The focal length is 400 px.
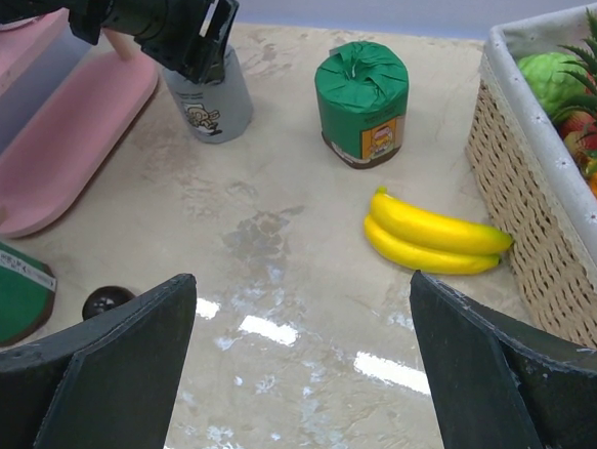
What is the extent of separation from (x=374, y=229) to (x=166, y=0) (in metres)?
0.32

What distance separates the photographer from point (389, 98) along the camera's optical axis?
17.92 inches

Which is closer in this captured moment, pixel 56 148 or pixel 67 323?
pixel 67 323

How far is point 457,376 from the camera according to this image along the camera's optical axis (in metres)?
0.10

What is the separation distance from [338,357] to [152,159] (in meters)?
0.42

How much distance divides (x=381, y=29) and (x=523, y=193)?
1.443ft

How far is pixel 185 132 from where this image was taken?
0.65 m

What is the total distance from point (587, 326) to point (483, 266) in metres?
0.13

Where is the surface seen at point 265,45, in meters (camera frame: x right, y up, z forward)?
(-0.059, 0.320, 0.726)

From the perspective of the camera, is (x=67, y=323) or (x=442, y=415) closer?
(x=442, y=415)

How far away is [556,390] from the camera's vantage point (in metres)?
0.06

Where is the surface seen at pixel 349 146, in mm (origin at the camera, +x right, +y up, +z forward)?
(65, 100, 516)

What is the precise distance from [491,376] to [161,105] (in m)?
0.71

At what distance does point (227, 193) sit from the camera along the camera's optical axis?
0.57 metres

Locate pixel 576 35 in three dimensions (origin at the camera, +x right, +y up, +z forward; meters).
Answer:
(0.270, 0.184, 0.386)

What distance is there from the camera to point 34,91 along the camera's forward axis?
76.6 cm

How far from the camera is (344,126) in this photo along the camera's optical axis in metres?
0.49

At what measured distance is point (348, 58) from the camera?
19.15 inches

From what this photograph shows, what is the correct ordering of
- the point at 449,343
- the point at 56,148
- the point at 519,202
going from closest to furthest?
the point at 449,343
the point at 519,202
the point at 56,148

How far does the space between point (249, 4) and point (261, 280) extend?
54.9 cm

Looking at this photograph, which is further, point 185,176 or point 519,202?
point 185,176

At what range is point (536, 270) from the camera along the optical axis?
38.0 centimetres

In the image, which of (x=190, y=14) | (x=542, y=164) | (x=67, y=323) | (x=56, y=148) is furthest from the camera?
(x=56, y=148)
